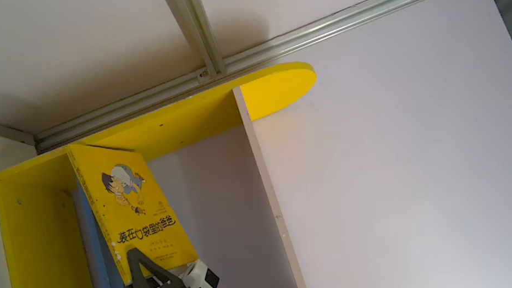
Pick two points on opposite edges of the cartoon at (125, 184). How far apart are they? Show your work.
Real size ~ 7.3 cm
Opposite edges: (111, 169), (143, 204)
Size in pixels = sqrt((143 - 111)**2 + (204 - 169)**2) = 47 px
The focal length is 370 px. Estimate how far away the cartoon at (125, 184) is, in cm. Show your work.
Depth = focal length * real size / size in pixels = 370 * 7.3 / 47 = 57.5 cm
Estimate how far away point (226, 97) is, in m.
0.60
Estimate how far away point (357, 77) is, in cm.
74.4
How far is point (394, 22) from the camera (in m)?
0.75
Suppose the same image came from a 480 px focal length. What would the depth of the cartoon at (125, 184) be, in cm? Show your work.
Depth = focal length * real size / size in pixels = 480 * 7.3 / 47 = 74.6 cm
